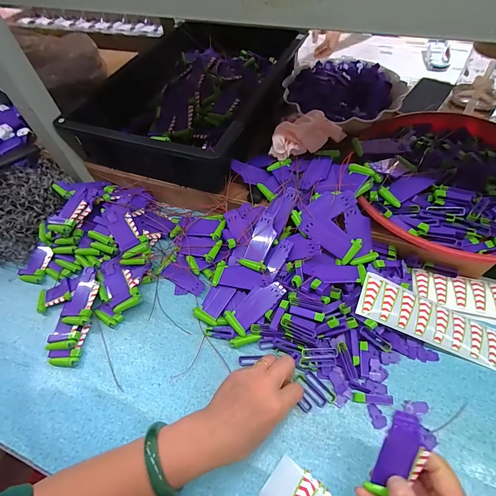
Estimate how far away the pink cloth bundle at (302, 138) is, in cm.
49.0
